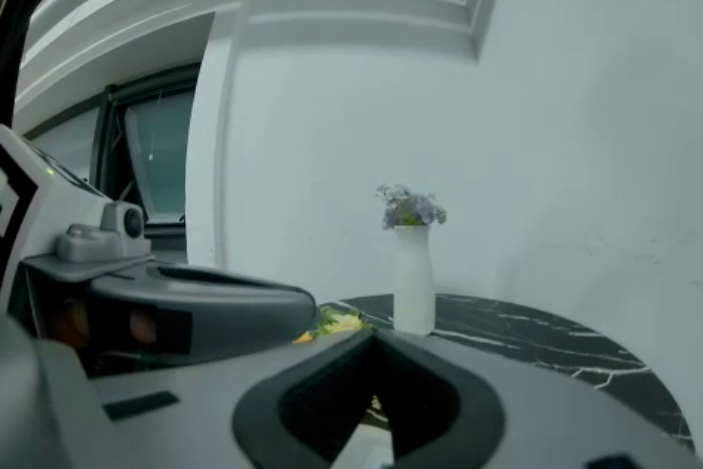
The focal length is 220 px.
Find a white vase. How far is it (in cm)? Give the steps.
Location: (413, 260)
Opposite edges: (395, 280), (432, 280)
Span in the image = 432 - 395 = 37 px
Actual span: about 7.8 cm
Depth = focal length * actual span / span in the image = 220 * 7.8 / 37 = 46.4 cm
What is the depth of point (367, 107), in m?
0.70
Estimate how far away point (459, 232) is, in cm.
76.8
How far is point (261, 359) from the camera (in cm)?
7.0
